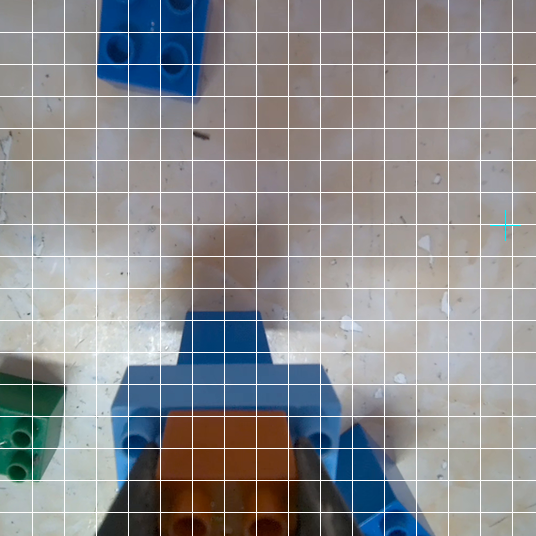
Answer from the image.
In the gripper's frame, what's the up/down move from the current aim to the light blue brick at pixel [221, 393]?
Up: 1.1 centimeters.
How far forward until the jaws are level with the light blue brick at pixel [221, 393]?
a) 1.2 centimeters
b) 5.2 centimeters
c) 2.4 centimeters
a
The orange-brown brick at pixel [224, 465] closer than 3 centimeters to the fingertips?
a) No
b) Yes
b
